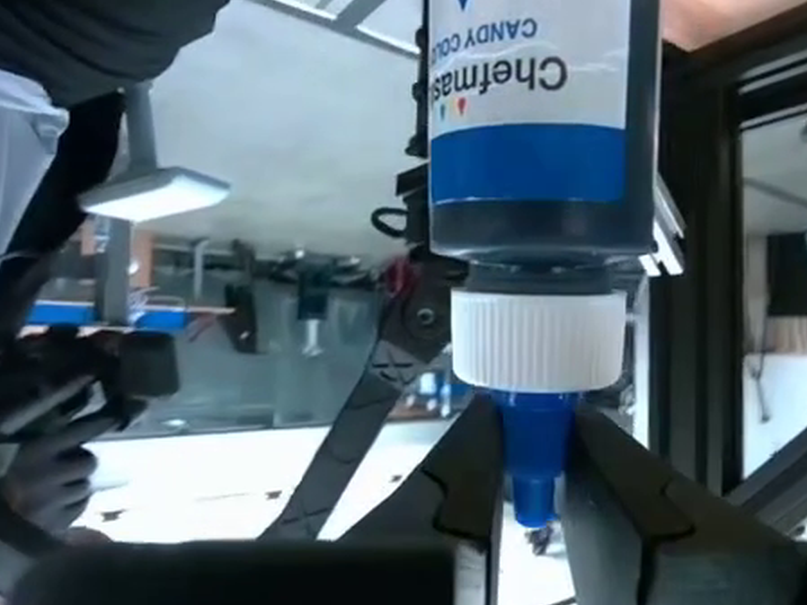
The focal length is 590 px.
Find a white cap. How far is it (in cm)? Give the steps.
Location: (536, 343)
Endpoints: (451, 340), (624, 342)
Size in the image = √((624 - 451)² + (342 - 340)²) = 173 px
Physical size ≈ 2.7 cm
Distance = focal length · physical size / size in the image = 590 · 2.7 / 173 = 9.2 cm
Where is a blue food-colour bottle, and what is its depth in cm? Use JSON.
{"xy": [543, 61], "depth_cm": 7.9}
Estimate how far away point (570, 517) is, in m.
0.089
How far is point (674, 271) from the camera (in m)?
0.285
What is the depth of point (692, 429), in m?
0.284
